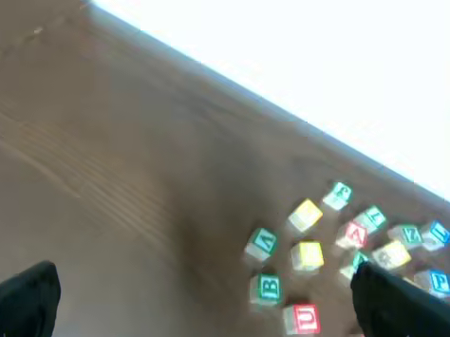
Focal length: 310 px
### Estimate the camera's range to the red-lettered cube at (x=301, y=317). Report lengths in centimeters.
The camera is 36.2 cm from the red-lettered cube at (x=301, y=317).

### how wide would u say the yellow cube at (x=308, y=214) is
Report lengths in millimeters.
About 41 mm across.

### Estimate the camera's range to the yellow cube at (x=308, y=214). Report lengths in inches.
Looks like 17.3 in.

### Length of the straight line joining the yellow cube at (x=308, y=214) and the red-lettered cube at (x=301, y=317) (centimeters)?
Just about 13.9 cm.

